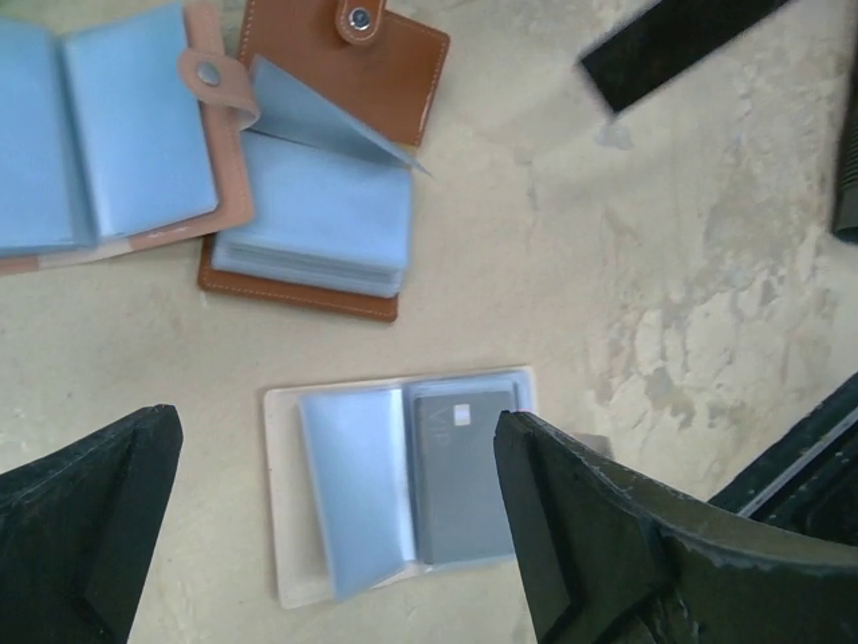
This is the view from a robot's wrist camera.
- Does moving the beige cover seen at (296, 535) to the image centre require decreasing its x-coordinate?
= no
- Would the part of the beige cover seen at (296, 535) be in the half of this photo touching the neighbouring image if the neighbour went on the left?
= yes
